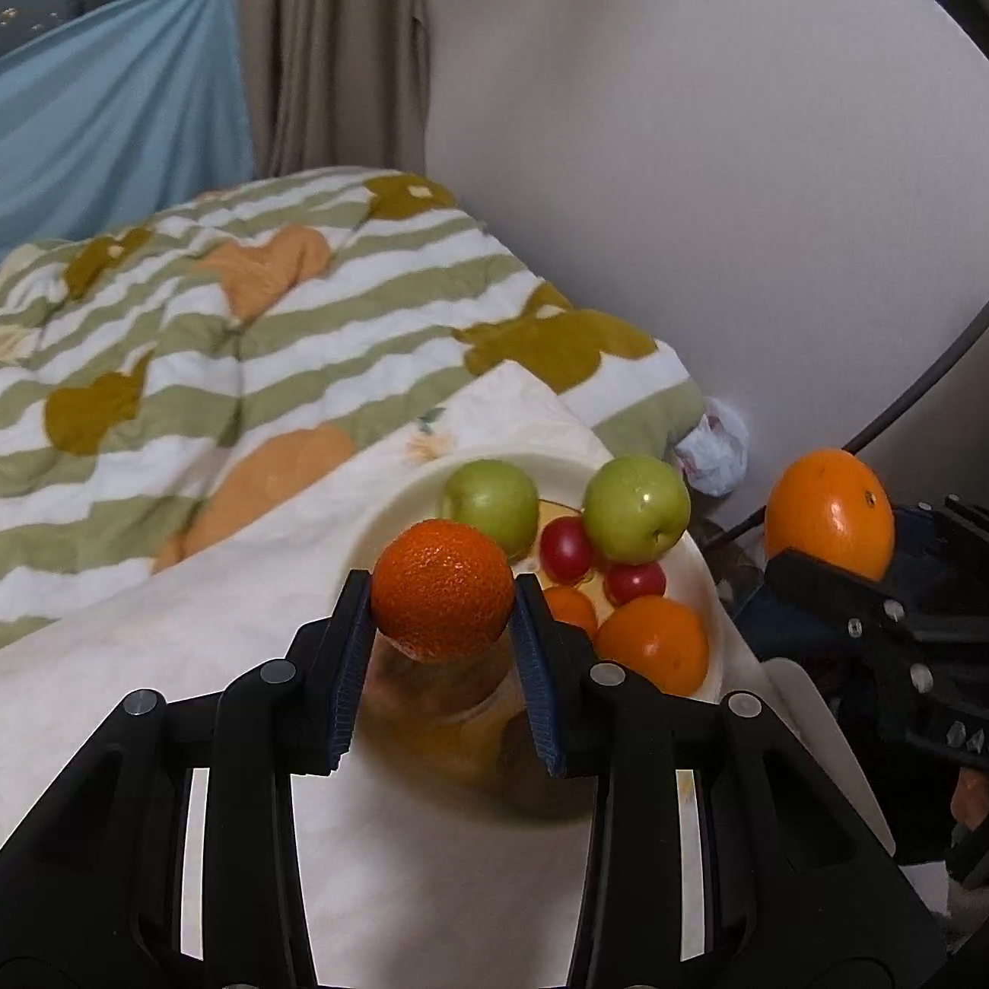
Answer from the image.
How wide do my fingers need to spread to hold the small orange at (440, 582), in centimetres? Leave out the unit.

3.3

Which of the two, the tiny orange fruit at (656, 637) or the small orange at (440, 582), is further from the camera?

tiny orange fruit

